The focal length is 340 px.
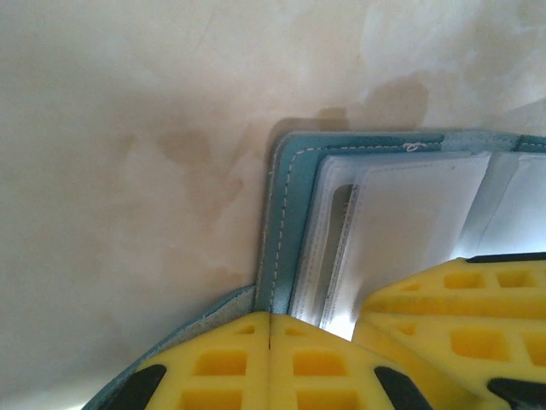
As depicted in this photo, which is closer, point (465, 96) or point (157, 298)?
point (157, 298)

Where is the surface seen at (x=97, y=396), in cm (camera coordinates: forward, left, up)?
(7.9, 4.1, -4.5)

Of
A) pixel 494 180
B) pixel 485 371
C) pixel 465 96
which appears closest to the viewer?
pixel 485 371

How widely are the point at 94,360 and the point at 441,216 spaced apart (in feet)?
0.341

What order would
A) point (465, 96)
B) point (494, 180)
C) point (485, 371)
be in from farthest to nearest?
point (494, 180)
point (465, 96)
point (485, 371)

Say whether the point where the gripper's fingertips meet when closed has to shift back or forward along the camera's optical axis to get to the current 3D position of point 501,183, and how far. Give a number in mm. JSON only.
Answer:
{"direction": "forward", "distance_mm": 35}

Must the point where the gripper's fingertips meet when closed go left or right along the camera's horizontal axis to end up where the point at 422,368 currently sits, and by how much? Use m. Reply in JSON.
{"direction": "right", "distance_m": 0.030}

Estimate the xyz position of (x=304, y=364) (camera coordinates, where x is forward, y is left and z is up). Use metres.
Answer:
(0.072, -0.008, -0.034)

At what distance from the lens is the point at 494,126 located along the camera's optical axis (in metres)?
0.120

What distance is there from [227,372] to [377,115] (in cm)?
7.2

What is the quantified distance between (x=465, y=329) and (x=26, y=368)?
0.093 metres

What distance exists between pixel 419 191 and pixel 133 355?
8.6 cm

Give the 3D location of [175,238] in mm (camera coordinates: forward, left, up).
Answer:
(72, 20, -7)

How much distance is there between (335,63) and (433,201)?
0.053m

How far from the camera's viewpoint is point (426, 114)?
0.097 m

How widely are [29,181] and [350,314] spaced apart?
87 mm

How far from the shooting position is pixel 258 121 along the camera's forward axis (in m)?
0.070

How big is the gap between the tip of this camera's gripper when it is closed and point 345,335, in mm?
27

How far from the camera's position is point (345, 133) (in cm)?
8.1

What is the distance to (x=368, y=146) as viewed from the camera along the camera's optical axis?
86mm

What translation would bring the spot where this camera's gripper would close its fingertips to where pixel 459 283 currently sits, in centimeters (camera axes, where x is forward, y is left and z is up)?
(0.4, -5.5, 1.2)

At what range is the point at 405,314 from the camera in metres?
0.084

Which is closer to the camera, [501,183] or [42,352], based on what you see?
[42,352]

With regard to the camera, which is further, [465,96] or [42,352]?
[465,96]

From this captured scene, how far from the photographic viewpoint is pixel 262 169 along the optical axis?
0.076m

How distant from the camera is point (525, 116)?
0.420 feet

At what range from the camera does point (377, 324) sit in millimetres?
83
